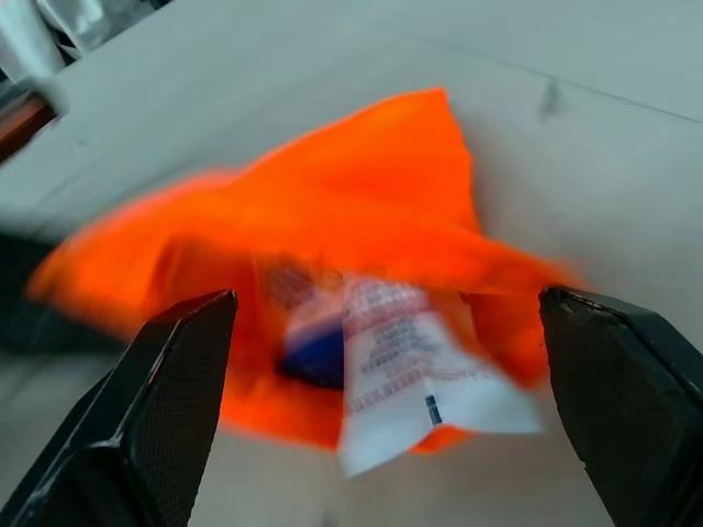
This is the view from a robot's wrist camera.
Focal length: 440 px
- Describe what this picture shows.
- Two black gripper jaws are on either side of a blurry, crumpled bright orange item with a white printed piece and a blue patch, over a pale grey surface.
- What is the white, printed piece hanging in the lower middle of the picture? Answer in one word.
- Label
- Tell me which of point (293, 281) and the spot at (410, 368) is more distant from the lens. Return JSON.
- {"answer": "point (293, 281)"}
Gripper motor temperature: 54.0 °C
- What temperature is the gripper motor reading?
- The gripper motor is reading 54.0 °C.
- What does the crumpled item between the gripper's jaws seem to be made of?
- It seems to be made of soft, thin fabric or flexible plastic.
